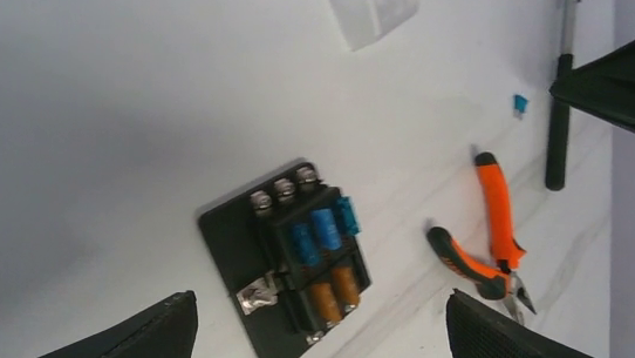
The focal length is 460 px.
Operator: Distance from the end of the fingers to the small blue fuse at (327, 234), please. No need to be exact. Use a full sentence.
Robot: Measured at the fingertips, my distance to the small blue fuse at (327, 234) is 63 millimetres.
